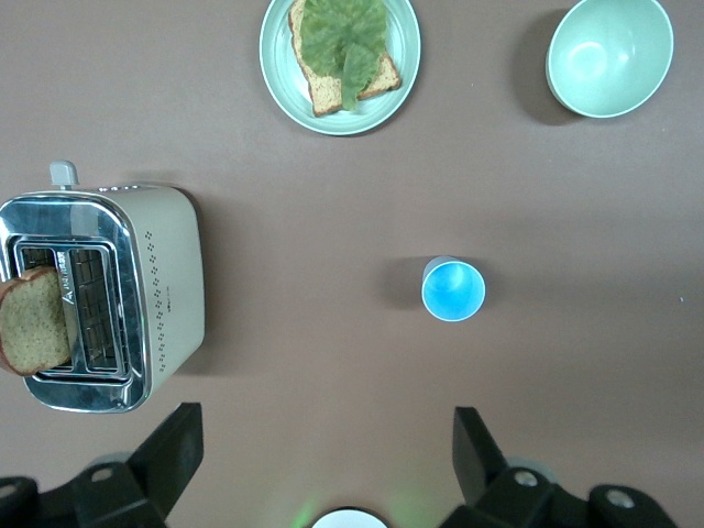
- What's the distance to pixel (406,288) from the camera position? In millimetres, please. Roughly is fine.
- 613 millimetres
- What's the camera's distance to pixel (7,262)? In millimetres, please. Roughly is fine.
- 443 millimetres
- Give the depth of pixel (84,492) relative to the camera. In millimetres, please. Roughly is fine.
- 101 millimetres
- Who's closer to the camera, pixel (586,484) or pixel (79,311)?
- pixel (79,311)
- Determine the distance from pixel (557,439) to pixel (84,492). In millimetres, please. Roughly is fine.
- 701 millimetres
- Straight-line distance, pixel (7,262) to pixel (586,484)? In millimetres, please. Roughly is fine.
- 841 millimetres
